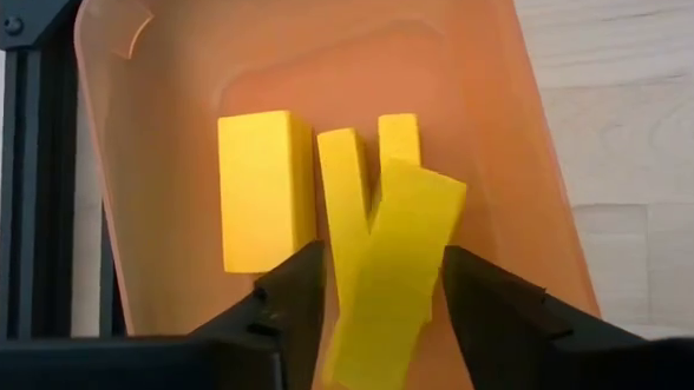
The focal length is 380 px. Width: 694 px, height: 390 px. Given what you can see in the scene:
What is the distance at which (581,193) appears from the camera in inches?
5.94

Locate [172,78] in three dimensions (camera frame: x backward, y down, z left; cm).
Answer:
(-18.0, -5.5, 8.1)

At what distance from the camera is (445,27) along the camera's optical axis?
166mm

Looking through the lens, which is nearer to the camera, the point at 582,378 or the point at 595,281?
the point at 582,378

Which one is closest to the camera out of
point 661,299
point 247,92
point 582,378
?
point 582,378

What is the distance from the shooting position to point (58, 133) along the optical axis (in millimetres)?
188

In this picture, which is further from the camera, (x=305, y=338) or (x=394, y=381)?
(x=394, y=381)

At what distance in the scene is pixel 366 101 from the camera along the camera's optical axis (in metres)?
0.171

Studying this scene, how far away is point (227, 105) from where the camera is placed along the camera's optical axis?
18.4 centimetres

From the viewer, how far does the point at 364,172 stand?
0.120 meters

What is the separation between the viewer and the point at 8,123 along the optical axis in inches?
7.14

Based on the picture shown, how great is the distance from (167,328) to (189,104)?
101 mm

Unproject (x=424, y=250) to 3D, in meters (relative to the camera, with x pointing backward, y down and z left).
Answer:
(-0.106, 0.015, -0.022)

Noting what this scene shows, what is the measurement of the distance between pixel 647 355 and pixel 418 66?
146 millimetres

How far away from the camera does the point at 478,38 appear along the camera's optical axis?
16.3 cm

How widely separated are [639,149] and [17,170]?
0.272 meters

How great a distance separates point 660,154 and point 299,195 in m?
0.142

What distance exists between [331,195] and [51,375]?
89 mm

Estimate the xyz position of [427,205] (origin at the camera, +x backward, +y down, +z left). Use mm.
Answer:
(-105, 3, -22)

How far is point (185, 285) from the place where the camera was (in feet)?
0.536

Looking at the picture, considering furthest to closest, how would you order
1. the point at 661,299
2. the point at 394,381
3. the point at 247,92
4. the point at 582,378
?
the point at 247,92 → the point at 661,299 → the point at 394,381 → the point at 582,378

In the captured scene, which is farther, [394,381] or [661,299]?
[661,299]

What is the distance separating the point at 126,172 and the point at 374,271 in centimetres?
11.1
